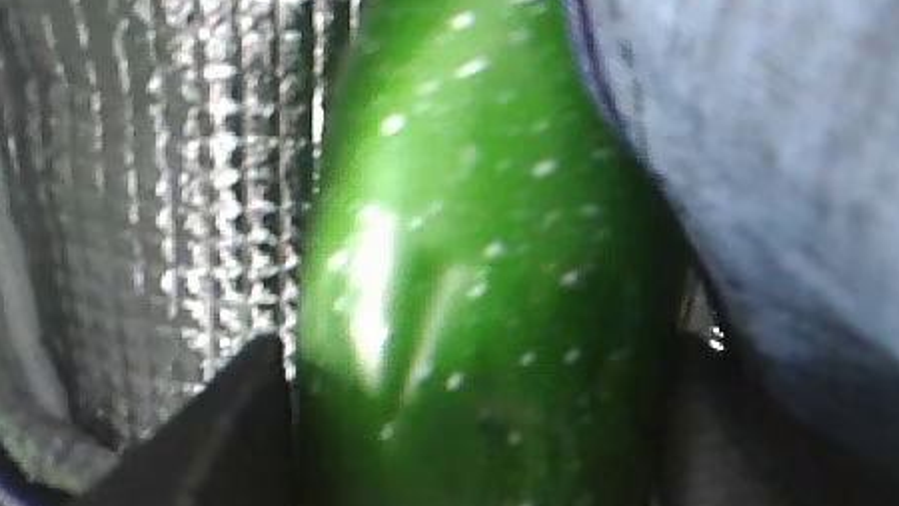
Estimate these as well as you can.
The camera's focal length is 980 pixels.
**Please find the distance between the cucumber at 484,333 and the gripper's fingertips. Use centimetres. Round it. Reply in plain English.**
Approximately 3 cm.

